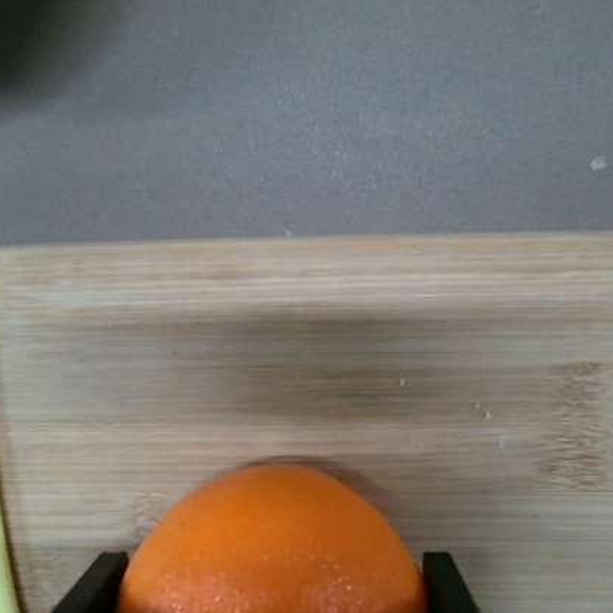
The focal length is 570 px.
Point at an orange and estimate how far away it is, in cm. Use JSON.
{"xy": [272, 590], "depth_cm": 11.6}
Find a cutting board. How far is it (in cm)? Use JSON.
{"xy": [548, 402], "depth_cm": 15.6}
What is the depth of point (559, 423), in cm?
15.7
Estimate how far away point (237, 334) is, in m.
0.16
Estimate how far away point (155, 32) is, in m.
0.15
